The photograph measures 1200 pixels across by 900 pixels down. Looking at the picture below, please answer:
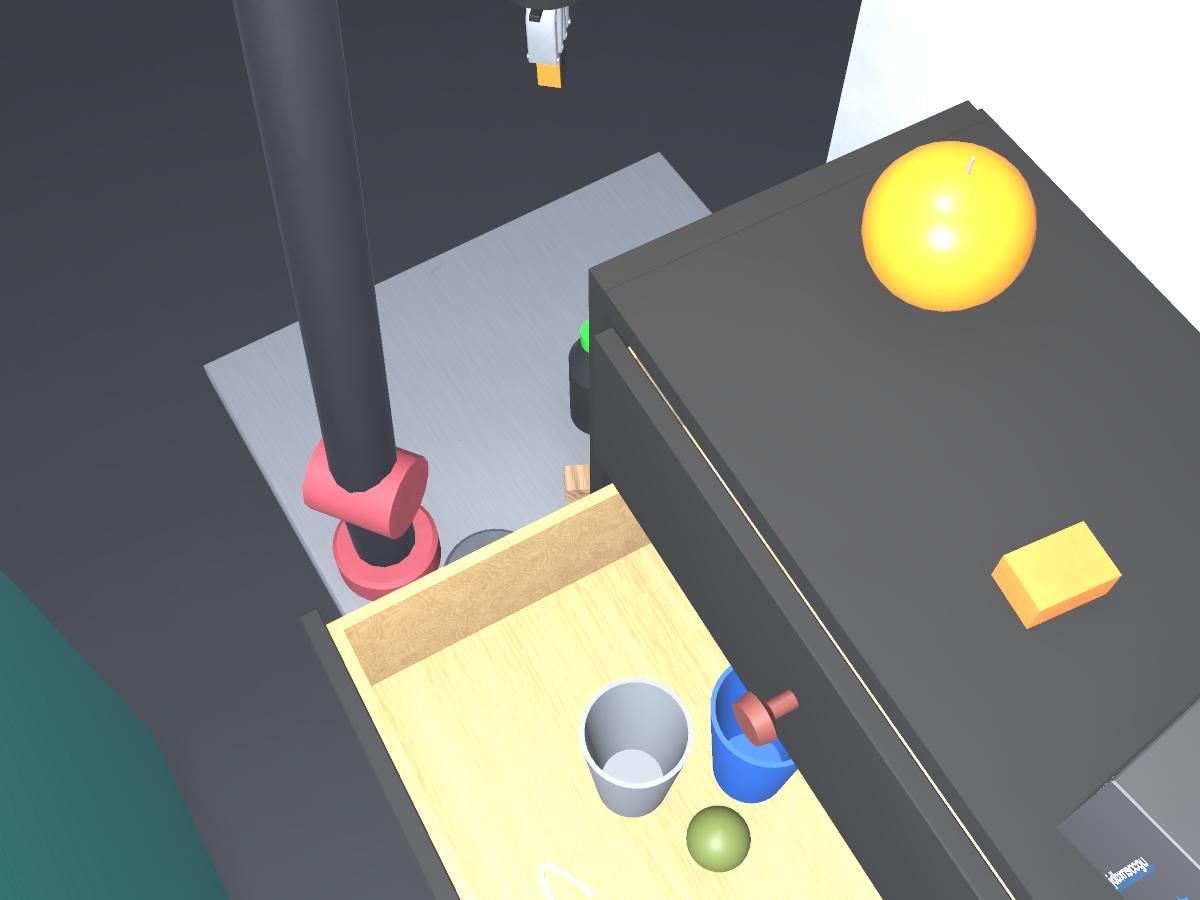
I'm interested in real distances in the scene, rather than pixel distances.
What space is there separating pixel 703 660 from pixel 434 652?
18.3cm

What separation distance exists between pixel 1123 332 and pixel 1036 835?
268mm

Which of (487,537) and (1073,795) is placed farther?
(487,537)

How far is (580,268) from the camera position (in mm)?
1262

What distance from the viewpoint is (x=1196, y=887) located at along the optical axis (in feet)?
1.547

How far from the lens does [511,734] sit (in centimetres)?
85.6

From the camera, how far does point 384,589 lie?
3.467 ft

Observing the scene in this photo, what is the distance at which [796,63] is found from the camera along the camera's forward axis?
7.757 ft

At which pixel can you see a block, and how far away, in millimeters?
(576, 482), 1115 millimeters

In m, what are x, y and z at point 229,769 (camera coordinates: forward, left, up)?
(1.707, 0.487, -0.420)

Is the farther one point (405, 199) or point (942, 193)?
point (405, 199)

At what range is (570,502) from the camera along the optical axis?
1.130 metres

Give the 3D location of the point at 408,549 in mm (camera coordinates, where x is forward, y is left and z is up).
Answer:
(1061, 156, -81)

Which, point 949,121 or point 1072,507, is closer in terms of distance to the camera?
point 1072,507

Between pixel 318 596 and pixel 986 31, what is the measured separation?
1.147m

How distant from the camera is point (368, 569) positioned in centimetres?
106.1

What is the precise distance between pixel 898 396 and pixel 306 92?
339mm

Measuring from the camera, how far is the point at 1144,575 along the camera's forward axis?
595 millimetres
